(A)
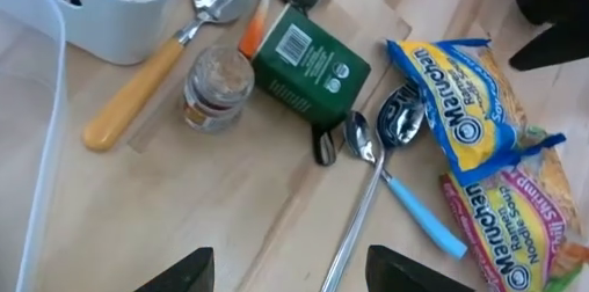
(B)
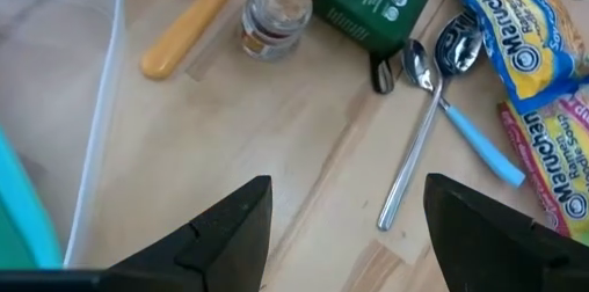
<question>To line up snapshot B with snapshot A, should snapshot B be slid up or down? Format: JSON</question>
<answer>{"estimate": "down"}</answer>
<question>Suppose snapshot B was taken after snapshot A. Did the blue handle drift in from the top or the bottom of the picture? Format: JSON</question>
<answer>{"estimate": "the bottom"}</answer>
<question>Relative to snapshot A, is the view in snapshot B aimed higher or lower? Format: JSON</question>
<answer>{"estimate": "lower"}</answer>
